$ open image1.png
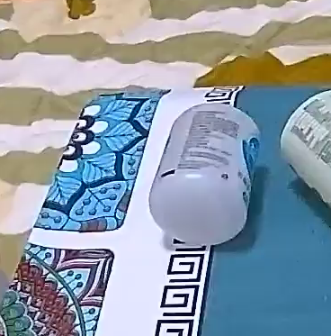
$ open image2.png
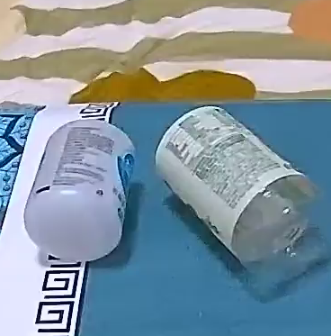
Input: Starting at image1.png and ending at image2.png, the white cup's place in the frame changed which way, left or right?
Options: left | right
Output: left
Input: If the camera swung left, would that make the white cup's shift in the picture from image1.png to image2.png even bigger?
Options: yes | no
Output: no
